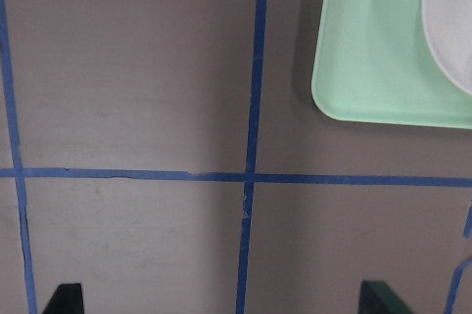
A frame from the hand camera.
Operator: How far must I push the gripper forward so the fingertips line up with the plate at x=456, y=3?
Robot: Roughly 30.1 centimetres.
Operator: After a 20 centimetres push forward along its pointing axis, is the end effector still shy of the tray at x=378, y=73? Reply YES or NO.
Robot: YES.
Operator: Work out how much the end effector should move sideways and vertically to point at the plate at x=456, y=3.
Robot: Right by 22.9 centimetres, up by 14.6 centimetres.
Operator: in gripper frame, up/down to the tray?
Robot: Up by 8.3 centimetres.
